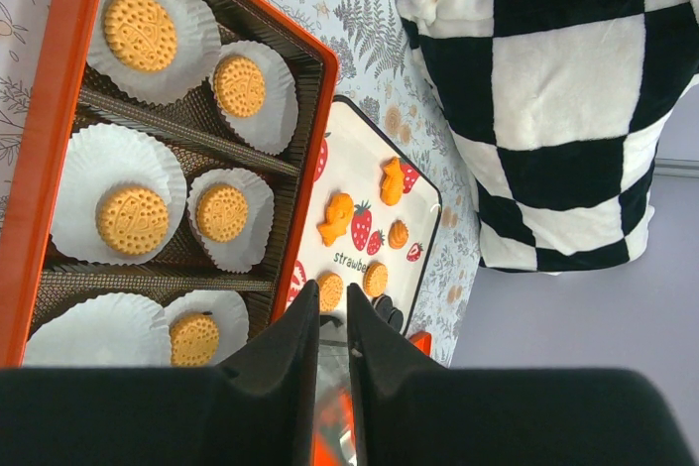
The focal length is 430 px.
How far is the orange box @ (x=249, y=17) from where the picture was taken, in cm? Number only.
32.2

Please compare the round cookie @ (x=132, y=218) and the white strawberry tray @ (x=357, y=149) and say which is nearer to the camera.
round cookie

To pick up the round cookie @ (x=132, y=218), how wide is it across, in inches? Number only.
1.8

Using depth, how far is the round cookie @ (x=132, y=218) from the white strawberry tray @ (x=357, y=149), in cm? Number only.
29.2

